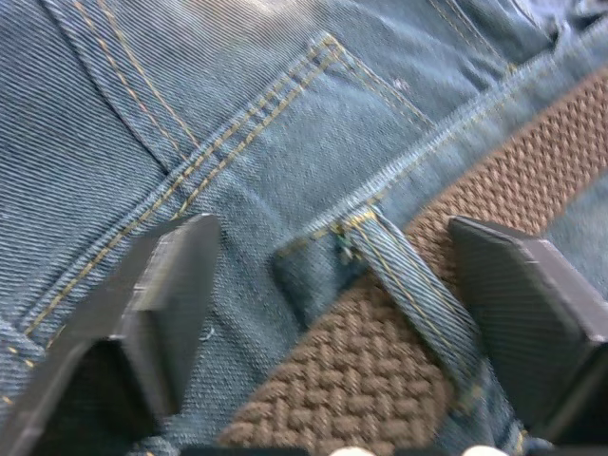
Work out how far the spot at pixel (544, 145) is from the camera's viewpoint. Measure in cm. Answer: 13.0 centimetres
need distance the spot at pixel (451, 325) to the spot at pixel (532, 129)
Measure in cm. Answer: 9.1 centimetres
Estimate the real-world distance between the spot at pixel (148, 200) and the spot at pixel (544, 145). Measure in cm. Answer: 13.3 centimetres
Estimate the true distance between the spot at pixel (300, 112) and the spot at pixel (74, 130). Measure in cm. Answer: 6.7 centimetres
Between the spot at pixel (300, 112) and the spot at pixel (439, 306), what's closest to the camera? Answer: the spot at pixel (439, 306)
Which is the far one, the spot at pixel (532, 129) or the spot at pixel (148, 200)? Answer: the spot at pixel (532, 129)
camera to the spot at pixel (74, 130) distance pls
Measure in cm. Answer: 9.7 centimetres
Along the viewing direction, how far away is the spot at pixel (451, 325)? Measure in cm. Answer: 8.4 centimetres
